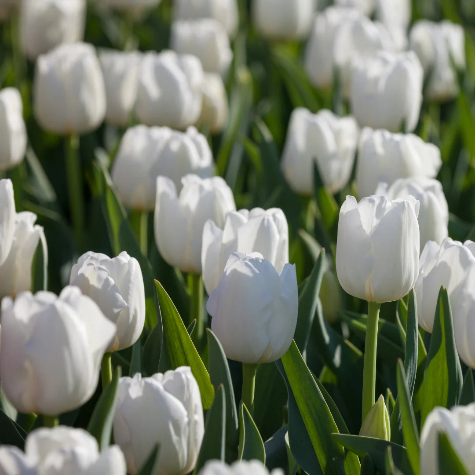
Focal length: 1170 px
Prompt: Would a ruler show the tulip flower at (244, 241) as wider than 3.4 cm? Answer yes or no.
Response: Yes.

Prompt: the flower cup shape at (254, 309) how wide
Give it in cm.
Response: 5.3 cm.

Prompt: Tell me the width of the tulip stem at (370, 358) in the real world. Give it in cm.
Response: 0.7 cm.

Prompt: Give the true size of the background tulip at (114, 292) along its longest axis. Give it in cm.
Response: 5.8 cm.

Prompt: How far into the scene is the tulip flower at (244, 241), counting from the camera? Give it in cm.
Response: 73.5 cm.

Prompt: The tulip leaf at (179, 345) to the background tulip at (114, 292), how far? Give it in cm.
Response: 5.9 cm.

